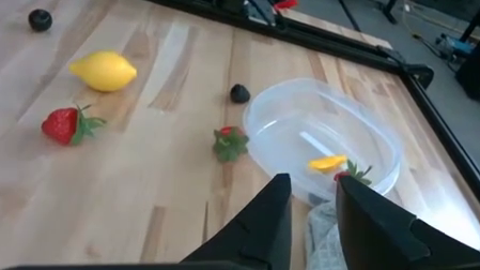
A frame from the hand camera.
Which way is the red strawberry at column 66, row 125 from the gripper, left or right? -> Left.
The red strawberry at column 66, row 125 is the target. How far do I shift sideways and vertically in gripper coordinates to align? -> 201 mm to the left; 45 mm down.
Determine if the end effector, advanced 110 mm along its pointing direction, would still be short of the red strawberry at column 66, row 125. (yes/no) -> Yes.
